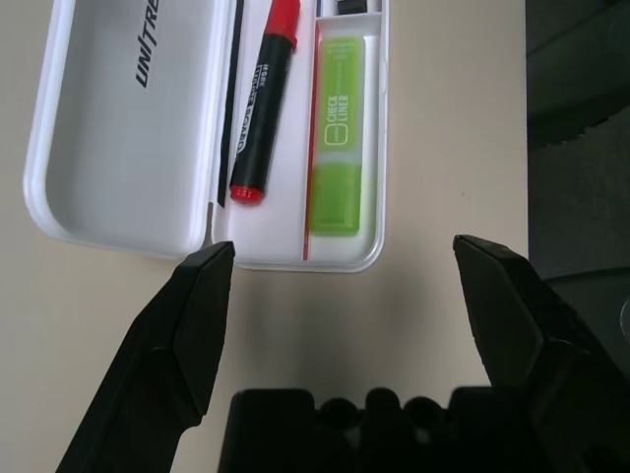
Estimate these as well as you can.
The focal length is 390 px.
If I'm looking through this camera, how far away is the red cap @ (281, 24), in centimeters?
20.9cm

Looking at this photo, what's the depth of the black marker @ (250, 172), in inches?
7.7in

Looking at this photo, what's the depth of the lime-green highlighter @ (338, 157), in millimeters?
192mm

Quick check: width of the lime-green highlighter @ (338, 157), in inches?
1.0in

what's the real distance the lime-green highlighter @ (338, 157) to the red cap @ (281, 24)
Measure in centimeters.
8.3cm

